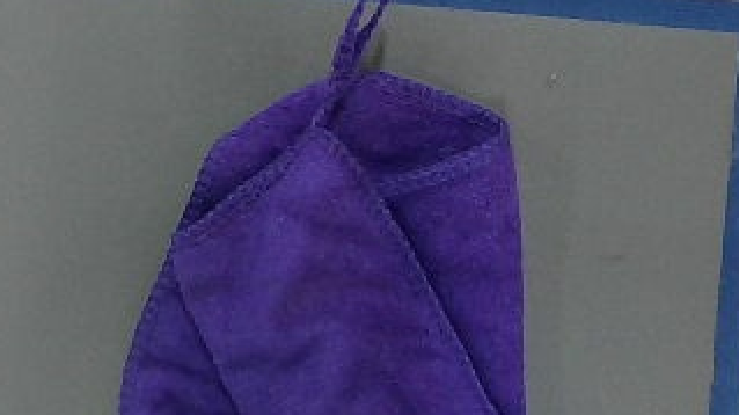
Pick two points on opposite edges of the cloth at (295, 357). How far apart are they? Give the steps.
Physical span ≈ 12.9 cm
Edges: (122, 397), (522, 307)
Span in the image = √((522 - 122)² + (397 - 307)²) = 410 px
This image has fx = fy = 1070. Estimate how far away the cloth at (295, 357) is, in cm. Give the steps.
Distance from the camera = focal length × physical span / span in the image = 1070 × 12.9 / 410 = 33.7 cm
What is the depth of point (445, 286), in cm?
33.4
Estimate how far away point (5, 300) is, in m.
0.352
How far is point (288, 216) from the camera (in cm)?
33.0
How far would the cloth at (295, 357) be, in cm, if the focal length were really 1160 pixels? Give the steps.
Distance from the camera = focal length × physical span / span in the image = 1160 × 12.9 / 410 = 36.5 cm
